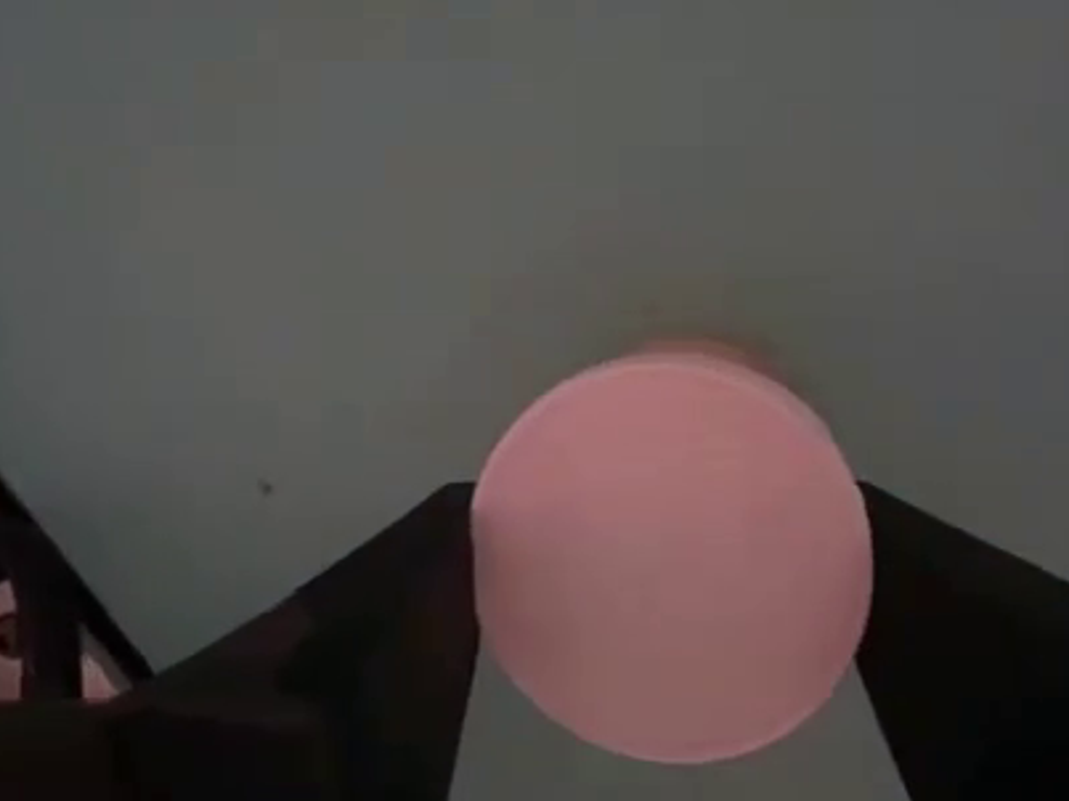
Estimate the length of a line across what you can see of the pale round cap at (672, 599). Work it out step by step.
Real size ≈ 4.7 cm
Endpoints: (672, 354), (672, 762)
Apparent size = 762 − 354 = 408 px
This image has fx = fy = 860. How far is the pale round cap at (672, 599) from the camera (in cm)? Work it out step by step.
Distance = focal length × real size / apparent size = 860 × 4.7 / 408 = 9.9 cm
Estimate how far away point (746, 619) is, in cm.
9.5
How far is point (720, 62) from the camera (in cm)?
15.5
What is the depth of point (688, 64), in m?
0.155
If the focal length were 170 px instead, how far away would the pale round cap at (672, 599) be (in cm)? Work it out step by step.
Distance = focal length × real size / apparent size = 170 × 4.7 / 408 = 2.0 cm
